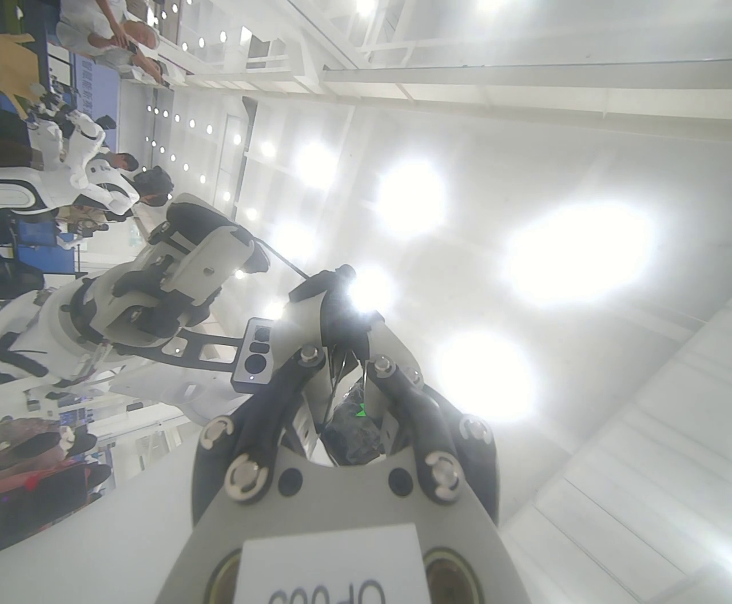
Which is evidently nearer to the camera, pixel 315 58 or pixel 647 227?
pixel 647 227

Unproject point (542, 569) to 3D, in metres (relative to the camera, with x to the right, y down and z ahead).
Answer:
(2.893, 4.080, 3.864)

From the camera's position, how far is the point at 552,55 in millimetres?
3409

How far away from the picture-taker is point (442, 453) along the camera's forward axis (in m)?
0.066

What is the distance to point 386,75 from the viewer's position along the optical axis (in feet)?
14.490

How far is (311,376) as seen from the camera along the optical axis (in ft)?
0.303

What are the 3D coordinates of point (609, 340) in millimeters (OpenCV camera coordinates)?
(3919, 609, 3888)

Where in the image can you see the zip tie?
(284, 261)

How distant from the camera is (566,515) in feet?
13.134

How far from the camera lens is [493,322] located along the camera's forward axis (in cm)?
447.2

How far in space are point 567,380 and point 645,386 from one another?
98.7 centimetres

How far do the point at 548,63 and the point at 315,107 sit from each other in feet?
12.984

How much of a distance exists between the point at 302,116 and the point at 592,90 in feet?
15.788

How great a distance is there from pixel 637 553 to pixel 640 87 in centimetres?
608.7

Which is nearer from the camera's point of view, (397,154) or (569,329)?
(569,329)

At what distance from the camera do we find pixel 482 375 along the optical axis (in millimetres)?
4609

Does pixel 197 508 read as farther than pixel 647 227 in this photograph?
No

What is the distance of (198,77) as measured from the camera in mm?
5848
